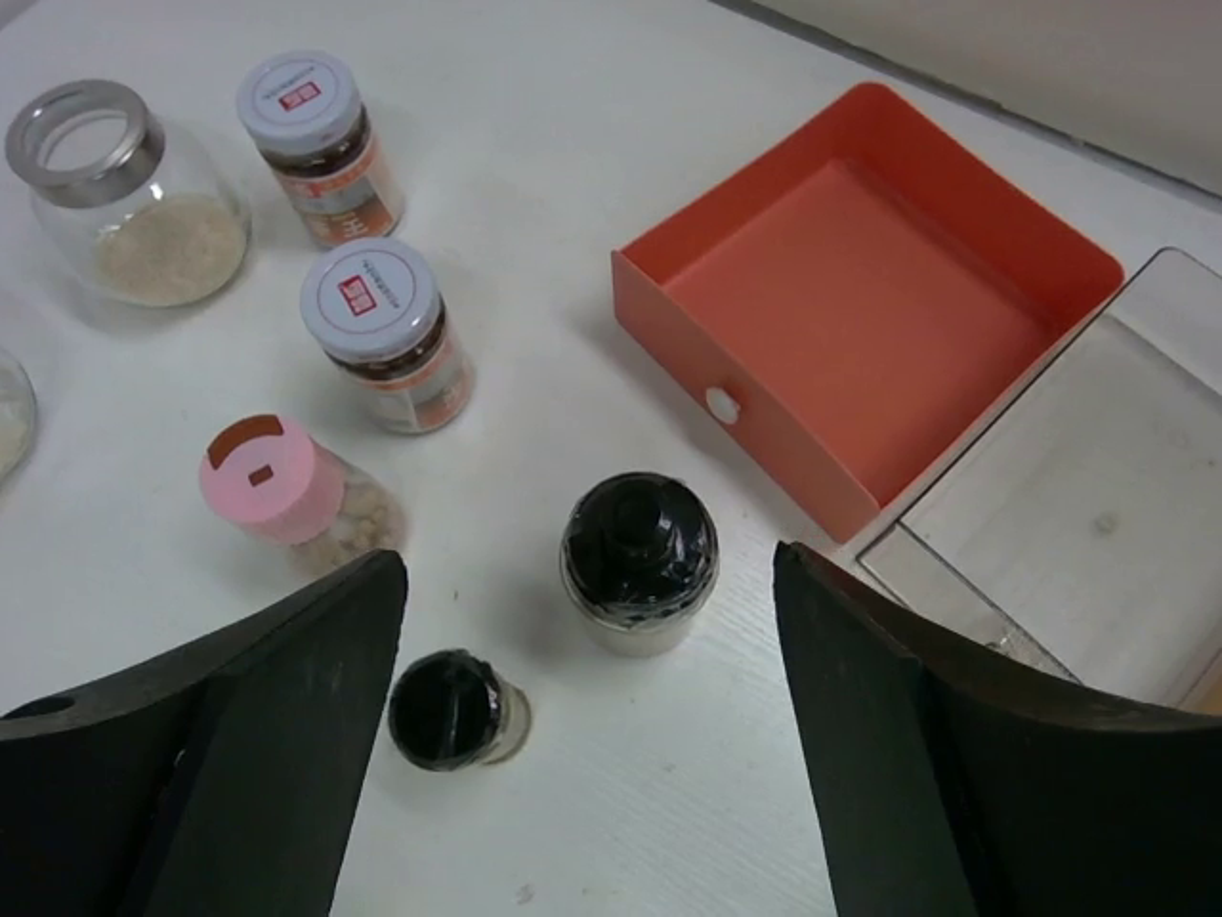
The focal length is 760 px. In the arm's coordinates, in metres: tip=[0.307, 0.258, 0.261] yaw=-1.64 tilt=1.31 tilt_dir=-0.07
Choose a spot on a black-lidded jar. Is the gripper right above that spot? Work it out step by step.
Black-lidded jar: pixel (638, 549)
Where the gripper would land: (613, 711)
Error right in the picture ≈ 0.011 m
Error up in the picture ≈ 0.039 m
Picture right, in the arm's axes = (cos(yaw), sin(yaw)) = (cos(-1.64), sin(-1.64)) = (-0.069, -0.998)
Picture up, in the arm's axes = (-sin(yaw), cos(yaw)) = (0.998, -0.069)
Move = error right · picture right + error up · picture up = 0.011 · (-0.069, -0.998) + 0.039 · (0.998, -0.069) = (0.038, -0.014) m
Target = tip + move = (0.307, 0.258) + (0.038, -0.014) = (0.345, 0.244) m
Length of the move = √(0.038² + (-0.014)²) = 0.040 m
Lined up (within 0.02 m)? 0.040 ≥ 0.02, so no
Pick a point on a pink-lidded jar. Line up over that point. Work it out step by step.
Pink-lidded jar: pixel (270, 478)
Where the gripper would land: (613, 711)
Error right in the picture ≈ -0.132 m
Error up in the picture ≈ 0.075 m
Picture right, in the arm's axes = (cos(yaw), sin(yaw)) = (cos(-1.64), sin(-1.64)) = (-0.069, -0.998)
Picture up, in the arm's axes = (-sin(yaw), cos(yaw)) = (0.998, -0.069)
Move = error right · picture right + error up · picture up = -0.132 · (-0.069, -0.998) + 0.075 · (0.998, -0.069) = (0.084, 0.127) m
Target = tip + move = (0.307, 0.258) + (0.084, 0.127) = (0.391, 0.385) m
Length of the move = √(0.084² + 0.127²) = 0.152 m
Lined up to begin with (within 0.02 m)? 0.152 ≥ 0.02, so no
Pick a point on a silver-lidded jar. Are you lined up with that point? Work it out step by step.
Silver-lidded jar: pixel (134, 201)
Where the gripper would land: (613, 711)
Error right in the picture ≈ -0.235 m
Error up in the picture ≈ 0.233 m
Picture right, in the arm's axes = (cos(yaw), sin(yaw)) = (cos(-1.64), sin(-1.64)) = (-0.069, -0.998)
Picture up, in the arm's axes = (-sin(yaw), cos(yaw)) = (0.998, -0.069)
Move = error right · picture right + error up · picture up = -0.235 · (-0.069, -0.998) + 0.233 · (0.998, -0.069) = (0.249, 0.218) m
Target = tip + move = (0.307, 0.258) + (0.249, 0.218) = (0.556, 0.476) m
Length of the move = √(0.249² + 0.218²) = 0.331 m
Lined up (within 0.02 m)? 0.331 ≥ 0.02, so no
